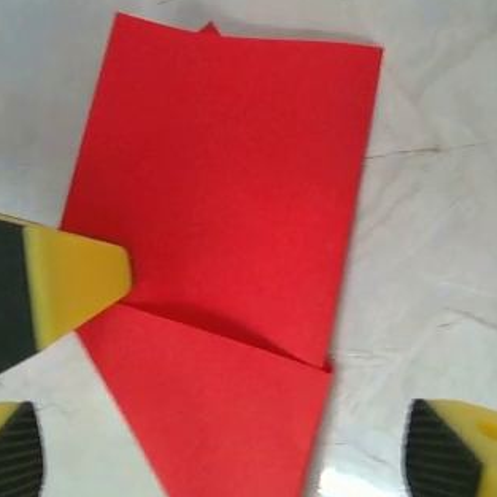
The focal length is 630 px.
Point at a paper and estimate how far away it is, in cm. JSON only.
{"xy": [218, 167], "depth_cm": 22.1}
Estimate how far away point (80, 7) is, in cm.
28.2
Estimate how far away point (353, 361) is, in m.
0.189
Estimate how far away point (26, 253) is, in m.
0.174
